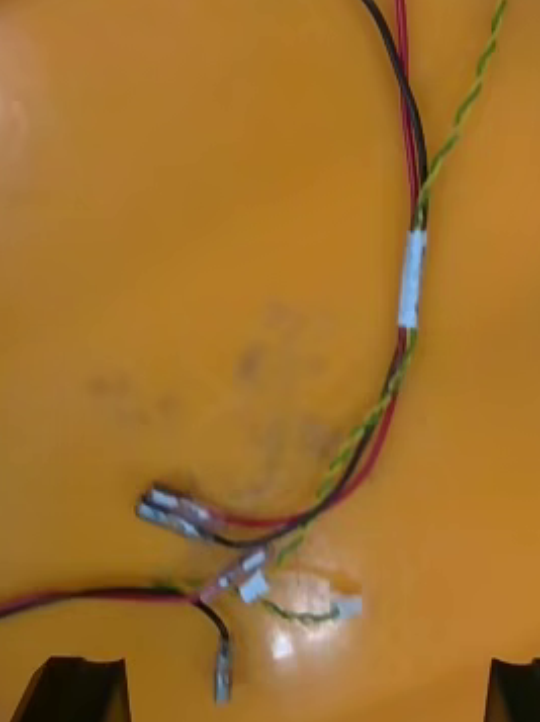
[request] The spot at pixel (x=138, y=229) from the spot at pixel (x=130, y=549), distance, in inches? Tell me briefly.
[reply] About 3.5 inches apart.
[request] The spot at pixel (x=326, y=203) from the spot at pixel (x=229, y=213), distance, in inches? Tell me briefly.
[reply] About 0.9 inches apart.
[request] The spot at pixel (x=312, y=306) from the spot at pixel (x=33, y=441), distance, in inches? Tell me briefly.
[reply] About 3.2 inches apart.
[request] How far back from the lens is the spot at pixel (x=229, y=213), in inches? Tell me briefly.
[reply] That's 7.2 inches.
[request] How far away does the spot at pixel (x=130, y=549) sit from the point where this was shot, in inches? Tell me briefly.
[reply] About 8.8 inches from the camera.
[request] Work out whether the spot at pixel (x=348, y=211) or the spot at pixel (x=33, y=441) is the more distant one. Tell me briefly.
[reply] The spot at pixel (x=33, y=441) is further away.
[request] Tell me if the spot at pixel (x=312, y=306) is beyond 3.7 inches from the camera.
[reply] yes
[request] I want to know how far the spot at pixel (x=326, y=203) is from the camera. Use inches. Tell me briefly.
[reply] 7.1 inches from the camera.
